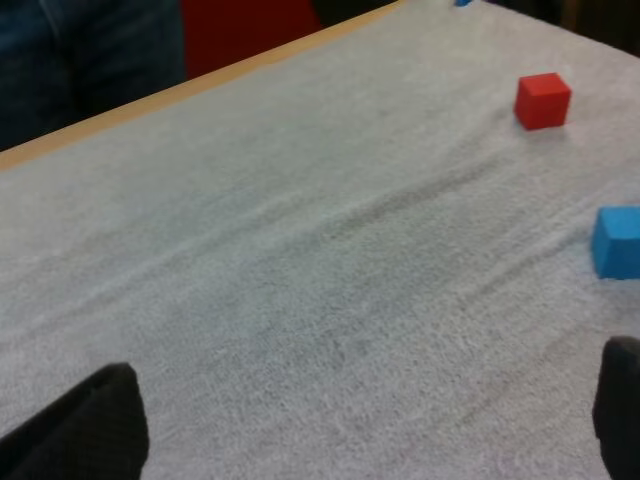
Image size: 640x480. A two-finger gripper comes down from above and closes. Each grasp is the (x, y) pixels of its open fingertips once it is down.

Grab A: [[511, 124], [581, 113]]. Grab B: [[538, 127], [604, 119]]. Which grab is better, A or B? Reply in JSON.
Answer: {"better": "A", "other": "slips"}

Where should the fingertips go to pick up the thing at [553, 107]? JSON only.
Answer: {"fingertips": [[511, 115], [573, 112]]}

